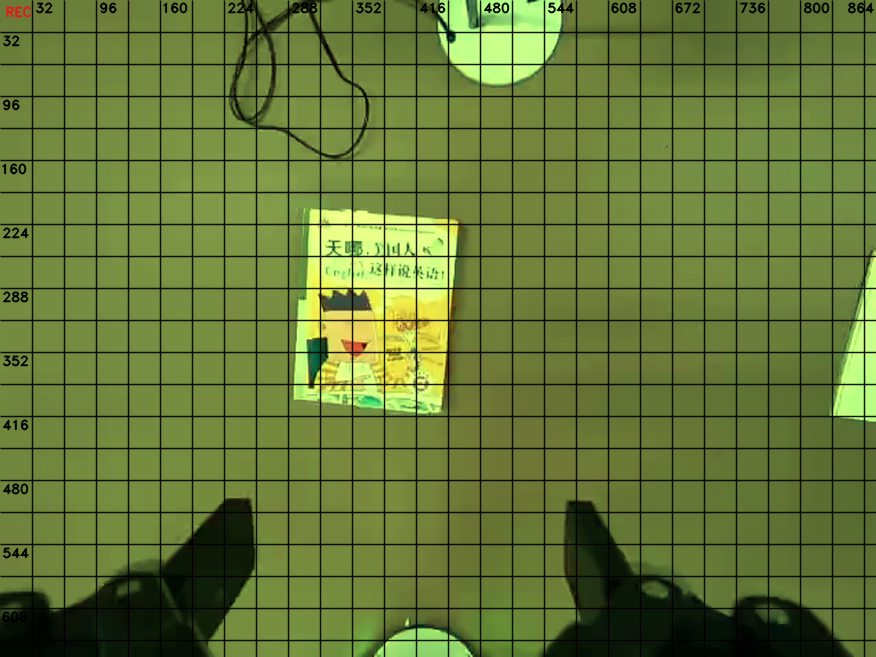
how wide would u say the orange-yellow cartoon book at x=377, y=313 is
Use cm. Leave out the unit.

18.7

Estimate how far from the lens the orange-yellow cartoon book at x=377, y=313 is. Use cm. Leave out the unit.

64.8

